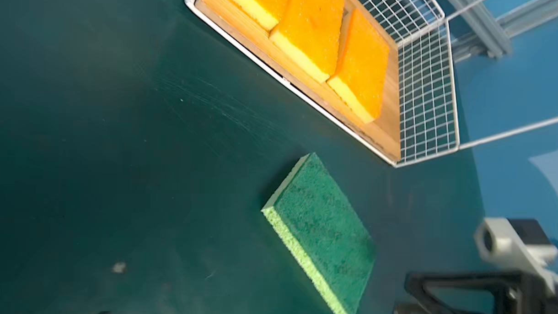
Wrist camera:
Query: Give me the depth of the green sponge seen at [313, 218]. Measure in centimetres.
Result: Approximately 24.5 cm
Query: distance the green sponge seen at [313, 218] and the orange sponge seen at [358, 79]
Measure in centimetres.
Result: Approximately 14.5 cm
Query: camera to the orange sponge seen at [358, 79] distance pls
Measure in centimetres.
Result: Approximately 31.5 cm
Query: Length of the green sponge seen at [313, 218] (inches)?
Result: Approximately 4.6 in
